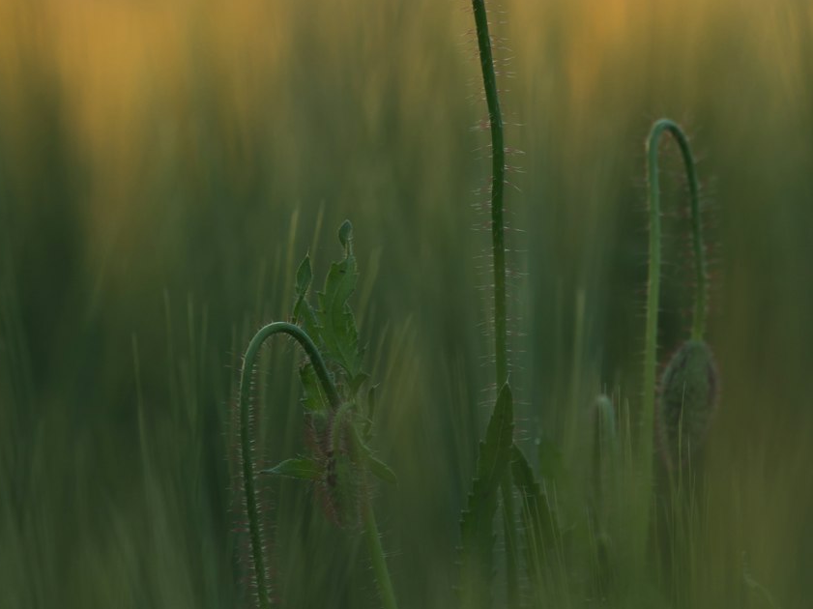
What depth would a depth sensor at the camera report for the curved stem located at [491, 116]? Roughly is fine.
Answer:
16 inches
